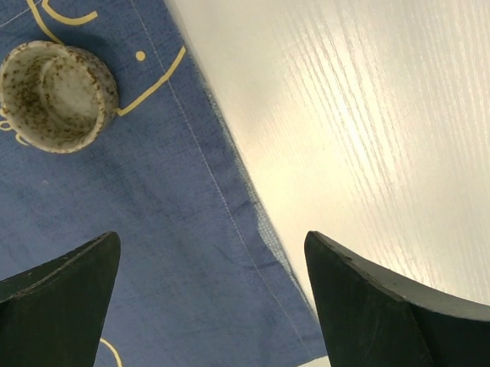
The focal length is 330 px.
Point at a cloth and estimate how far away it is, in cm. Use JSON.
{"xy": [207, 315], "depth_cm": 32.3}
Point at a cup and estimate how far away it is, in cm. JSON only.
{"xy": [57, 89], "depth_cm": 23.8}
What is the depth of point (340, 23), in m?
0.214
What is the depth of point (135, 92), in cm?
24.1
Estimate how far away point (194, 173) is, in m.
0.264
